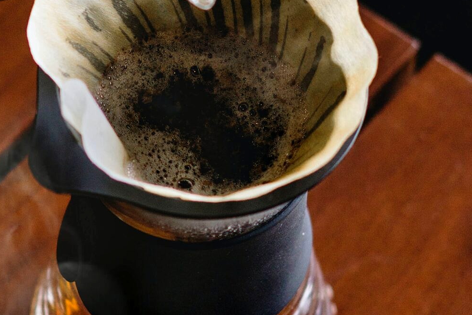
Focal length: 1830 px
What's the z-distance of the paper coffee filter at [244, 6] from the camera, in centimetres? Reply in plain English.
The distance between the lens and the paper coffee filter at [244, 6] is 67.0 cm.
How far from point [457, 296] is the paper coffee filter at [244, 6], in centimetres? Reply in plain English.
From the paper coffee filter at [244, 6] to point [457, 296] it is 16.2 cm.
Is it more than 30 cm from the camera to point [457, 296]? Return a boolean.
true
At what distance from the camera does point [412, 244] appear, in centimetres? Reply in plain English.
The z-distance from the camera to point [412, 244] is 75.8 cm.
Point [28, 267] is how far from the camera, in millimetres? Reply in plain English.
Point [28, 267] has a depth from the camera of 750 mm.
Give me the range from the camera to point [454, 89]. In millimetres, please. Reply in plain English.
The camera sees point [454, 89] at a depth of 801 mm.
